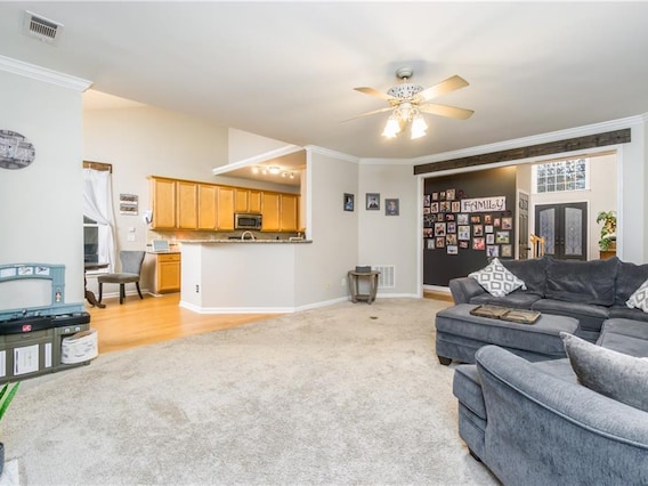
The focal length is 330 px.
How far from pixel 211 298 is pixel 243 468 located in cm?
356

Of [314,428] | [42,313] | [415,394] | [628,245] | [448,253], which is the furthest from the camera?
[448,253]

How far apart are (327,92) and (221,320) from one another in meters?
3.16

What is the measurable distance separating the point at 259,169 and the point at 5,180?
449 cm

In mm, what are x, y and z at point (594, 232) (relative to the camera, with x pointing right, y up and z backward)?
(7135, 286, -8297)

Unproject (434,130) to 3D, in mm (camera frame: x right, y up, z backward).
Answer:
(1467, 1490, -4283)

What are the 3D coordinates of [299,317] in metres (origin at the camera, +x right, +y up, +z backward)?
(-0.33, -1.03, -4.54)

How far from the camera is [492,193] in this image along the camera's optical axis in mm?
6113

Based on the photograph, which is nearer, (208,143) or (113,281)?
(113,281)

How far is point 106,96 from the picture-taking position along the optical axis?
19.1 ft

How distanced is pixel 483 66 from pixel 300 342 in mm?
3068

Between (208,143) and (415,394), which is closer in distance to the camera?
(415,394)

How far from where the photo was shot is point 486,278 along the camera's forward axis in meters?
3.67

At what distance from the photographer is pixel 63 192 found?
3.04 m

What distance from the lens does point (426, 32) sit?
2192 mm

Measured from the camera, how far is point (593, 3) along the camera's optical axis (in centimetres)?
188

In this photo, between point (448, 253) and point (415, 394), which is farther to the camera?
point (448, 253)

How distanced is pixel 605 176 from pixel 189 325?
33.2ft

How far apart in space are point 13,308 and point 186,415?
191 centimetres

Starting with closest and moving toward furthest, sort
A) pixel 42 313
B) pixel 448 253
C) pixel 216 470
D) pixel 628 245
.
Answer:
pixel 216 470 < pixel 42 313 < pixel 628 245 < pixel 448 253

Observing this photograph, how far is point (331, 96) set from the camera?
3.25 metres

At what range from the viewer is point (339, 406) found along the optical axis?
2.18m

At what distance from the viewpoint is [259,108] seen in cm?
362
